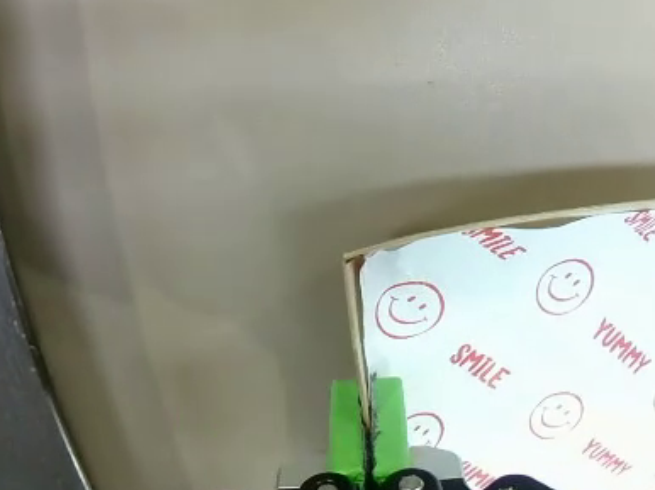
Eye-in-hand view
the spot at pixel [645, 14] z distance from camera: 5.5 in
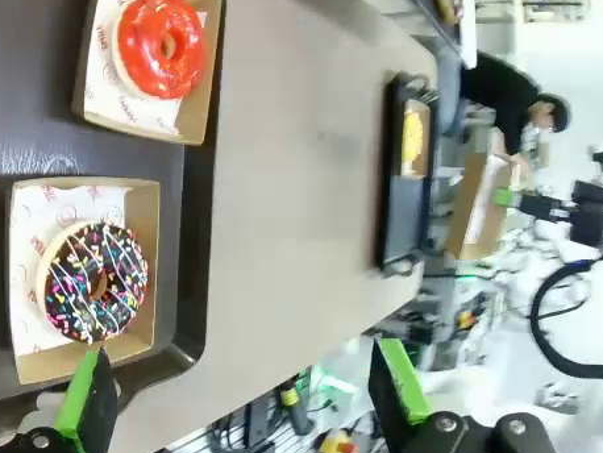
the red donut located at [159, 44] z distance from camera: 13.6 in
